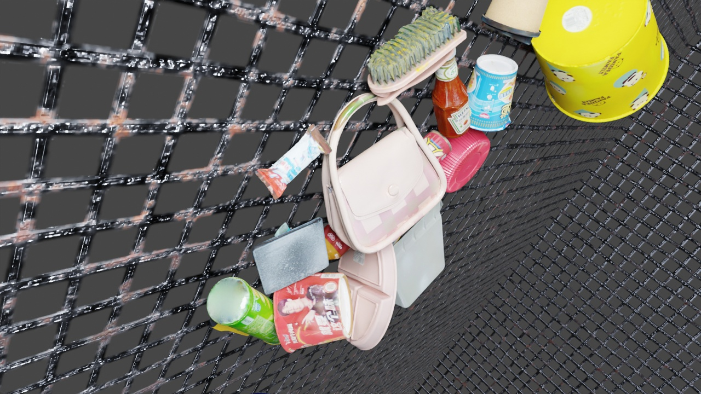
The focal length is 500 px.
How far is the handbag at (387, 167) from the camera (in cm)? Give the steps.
Edge pixels: (337, 113), (409, 228)
Real size across the line of sight ~ 20.4 cm
Size in the image = sqrt((409 - 337)**2 + (228 - 113)**2) = 136 px
Distance from the camera = focal length * real size / size in the image = 500 * 20.4 / 136 = 75.0 cm
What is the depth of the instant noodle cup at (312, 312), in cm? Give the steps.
Edge pixels: (316, 273), (316, 345)
Real size across the line of sight ~ 12.2 cm
Size in the image = 345 - 273 = 72 px
Distance from the camera = focal length * real size / size in the image = 500 * 12.2 / 72 = 84.7 cm
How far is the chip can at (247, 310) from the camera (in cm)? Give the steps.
Edge pixels: (206, 309), (273, 309)
Real size across the line of sight ~ 10.8 cm
Size in the image = 273 - 206 = 67 px
Distance from the camera = focal length * real size / size in the image = 500 * 10.8 / 67 = 80.6 cm
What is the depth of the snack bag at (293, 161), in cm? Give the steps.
Edge pixels: (265, 185), (323, 137)
Real size across the line of sight ~ 9.9 cm
Size in the image = sqrt((323 - 265)**2 + (185 - 137)**2) = 75 px
Distance from the camera = focal length * real size / size in the image = 500 * 9.9 / 75 = 66.0 cm
